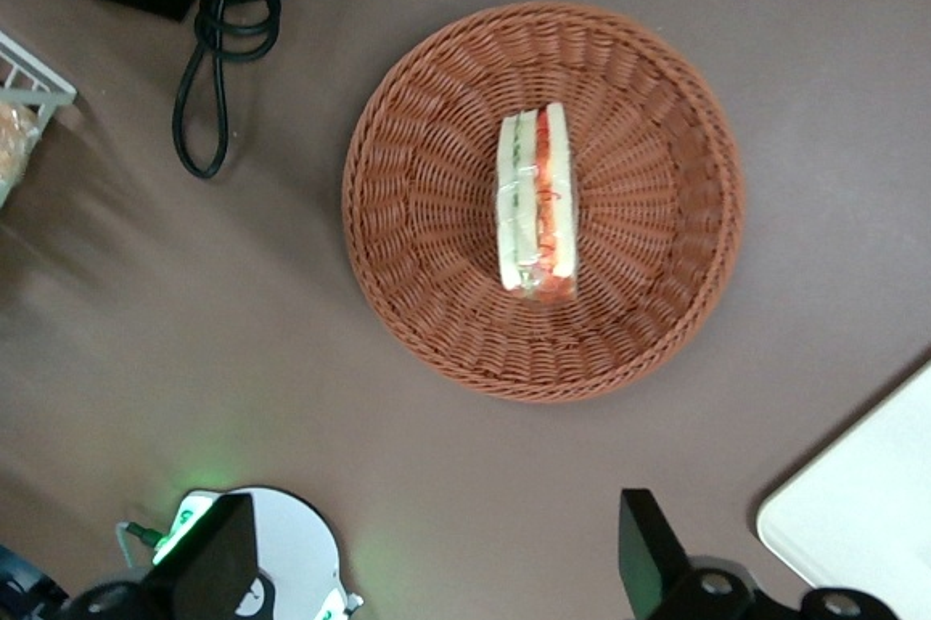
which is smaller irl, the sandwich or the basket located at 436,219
sandwich

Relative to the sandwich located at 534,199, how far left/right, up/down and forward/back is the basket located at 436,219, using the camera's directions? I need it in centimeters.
left: 7.8, then down: 0.3, then forward: 8.9

